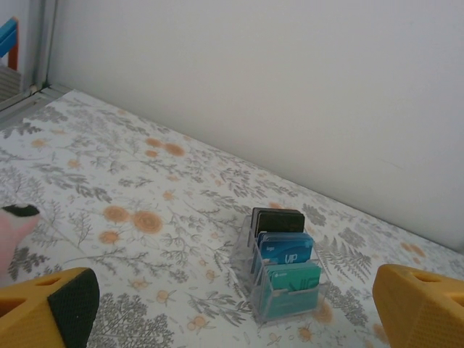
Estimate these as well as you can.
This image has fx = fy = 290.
Input: up or down in the cam view to aim at the wallet at (292, 288)
Options: down | up
Output: down
Input: What left-right shift would put the TCP in line with the wallet at (292, 288)?
Options: left: 7.4 cm | right: 7.4 cm
Output: right: 7.4 cm
Input: Approach-axis distance from fingertips to the wallet at (292, 288), please.
Options: 36.9 cm | 9.5 cm | 4.8 cm | 18.8 cm
Output: 18.8 cm
